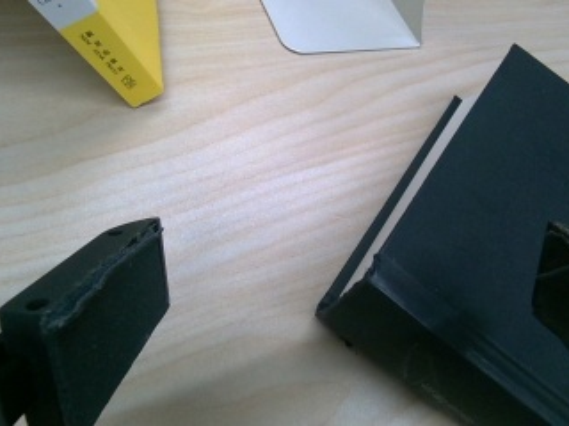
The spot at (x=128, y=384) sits 0.11 m from the camera.
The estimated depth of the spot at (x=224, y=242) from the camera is 0.14 m.
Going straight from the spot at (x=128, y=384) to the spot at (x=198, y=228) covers 0.05 m.
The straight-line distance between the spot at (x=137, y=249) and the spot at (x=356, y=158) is 0.11 m.
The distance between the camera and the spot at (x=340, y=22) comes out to 0.21 m.
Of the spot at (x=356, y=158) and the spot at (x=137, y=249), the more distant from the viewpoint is the spot at (x=356, y=158).
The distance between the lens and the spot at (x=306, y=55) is 0.19 m.
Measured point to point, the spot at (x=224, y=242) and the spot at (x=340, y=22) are 0.14 m apart.
